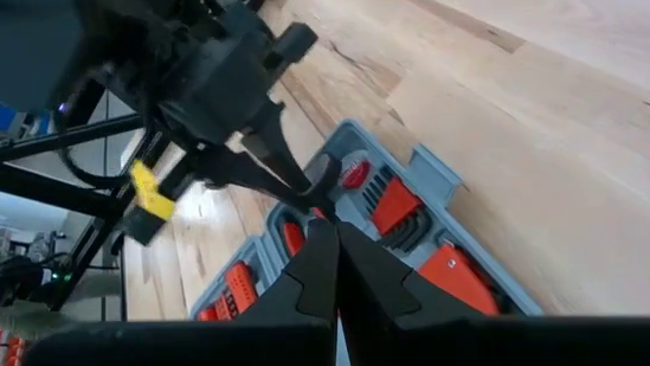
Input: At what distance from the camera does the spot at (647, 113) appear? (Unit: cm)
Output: It's 19.7 centimetres away.
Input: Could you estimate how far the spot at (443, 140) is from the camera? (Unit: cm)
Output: It's roughly 27.2 centimetres from the lens.
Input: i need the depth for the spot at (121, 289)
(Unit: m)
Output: The camera is 0.568 metres from the spot at (121, 289).
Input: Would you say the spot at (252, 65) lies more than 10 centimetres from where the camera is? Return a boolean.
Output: True
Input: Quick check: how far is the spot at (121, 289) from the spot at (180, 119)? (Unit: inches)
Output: Somewhere around 18.1 inches.
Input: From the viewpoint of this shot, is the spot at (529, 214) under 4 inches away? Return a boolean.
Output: False
